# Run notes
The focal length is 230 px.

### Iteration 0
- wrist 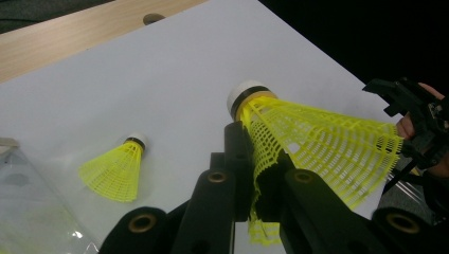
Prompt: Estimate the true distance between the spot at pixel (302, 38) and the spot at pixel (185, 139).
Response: roughly 15.1 in

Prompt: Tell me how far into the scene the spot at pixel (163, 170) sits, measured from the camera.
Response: roughly 11.6 in

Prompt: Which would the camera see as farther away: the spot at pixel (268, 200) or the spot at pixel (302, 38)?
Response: the spot at pixel (302, 38)

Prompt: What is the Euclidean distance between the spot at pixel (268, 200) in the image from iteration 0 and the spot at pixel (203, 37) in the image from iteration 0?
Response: roughly 16.2 in


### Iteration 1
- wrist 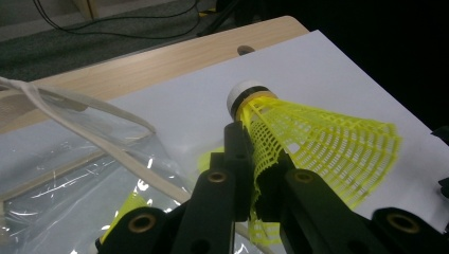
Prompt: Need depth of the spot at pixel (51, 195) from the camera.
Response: roughly 11.3 in

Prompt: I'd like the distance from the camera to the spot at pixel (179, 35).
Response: roughly 59.2 in

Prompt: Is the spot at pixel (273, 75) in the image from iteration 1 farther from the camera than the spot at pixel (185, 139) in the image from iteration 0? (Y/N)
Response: Y

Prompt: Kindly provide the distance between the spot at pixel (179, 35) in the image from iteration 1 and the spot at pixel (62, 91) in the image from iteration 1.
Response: roughly 56.5 in

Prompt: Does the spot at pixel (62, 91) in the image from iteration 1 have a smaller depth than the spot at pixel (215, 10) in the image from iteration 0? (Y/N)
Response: Y

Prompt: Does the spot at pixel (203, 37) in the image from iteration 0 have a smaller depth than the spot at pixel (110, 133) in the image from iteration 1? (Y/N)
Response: N

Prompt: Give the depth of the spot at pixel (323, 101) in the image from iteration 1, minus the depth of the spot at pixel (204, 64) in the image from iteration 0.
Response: 3.8 in

